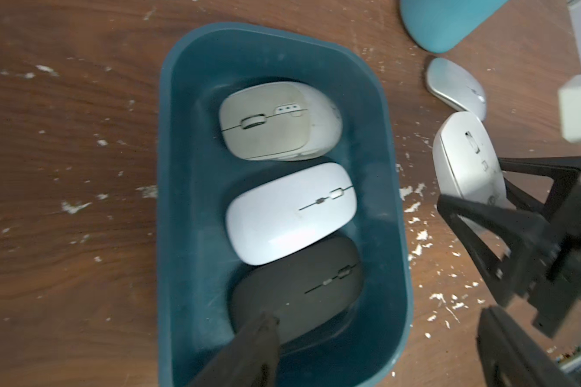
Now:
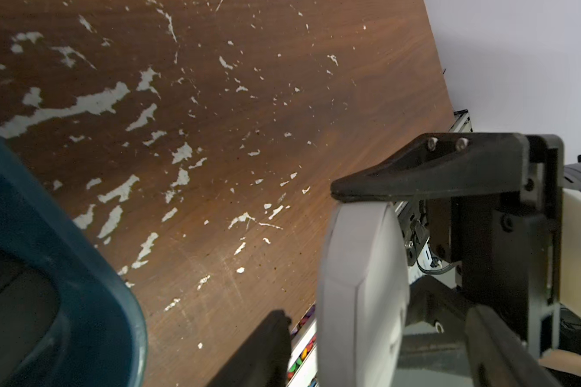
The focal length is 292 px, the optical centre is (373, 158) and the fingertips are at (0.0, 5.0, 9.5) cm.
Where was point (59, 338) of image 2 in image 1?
[354, 308]
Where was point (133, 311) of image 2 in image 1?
[410, 303]
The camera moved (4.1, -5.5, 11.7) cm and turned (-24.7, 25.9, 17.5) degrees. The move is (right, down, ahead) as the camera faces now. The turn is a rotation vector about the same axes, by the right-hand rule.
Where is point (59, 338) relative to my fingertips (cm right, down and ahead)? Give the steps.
Match in image 1: (354, 308)
Lens distortion: small
Without the rotation = (354, 308) rotated by (24.7, -25.9, -17.5) degrees = (248, 197)
Parallax in x = 248 − 59 = 189 px
Pixels from centre = 248 − 373 = -125 px
Depth = (focal length × move right − pixels from centre × move ahead) ÷ parallax = (292 × 4.1 − (-125) × 11.7) ÷ 189 = (1197.2 − (-1462.5)) ÷ 189 = 2659.7 ÷ 189 = 14.1 cm
Right of the camera ≈ -15.2 cm
Down from the camera ≈ 8.2 cm
From the fingertips = (right, down, depth) − fingertips = (-15.2, 8.2, 14.1) − (0.0, 5.0, 9.5) = (-15.2, 3.2, 4.6) cm
If I closed now, would that point be between the fingertips? no
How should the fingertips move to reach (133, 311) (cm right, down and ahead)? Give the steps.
Match in image 1: (410, 303)
Lens distortion: small
Without the rotation = (410, 303) rotated by (24.7, -25.9, -17.5) degrees = (298, 172)
Parallax in x = 298 − 133 = 165 px
Pixels from centre = 298 − 373 = -75 px
Depth = (focal length × move right − pixels from centre × move ahead) ÷ parallax = (292 × 4.1 − (-75) × 11.7) ÷ 165 = (1197.2 − (-877.5)) ÷ 165 = 2074.7 ÷ 165 = 12.6 cm
Right of the camera ≈ -10.4 cm
Down from the camera ≈ 6.2 cm
From the fingertips = (right, down, depth) − fingertips = (-10.4, 6.2, 12.6) − (0.0, 5.0, 9.5) = (-10.4, 1.2, 3.1) cm
If I closed now, would that point be between the fingertips? no
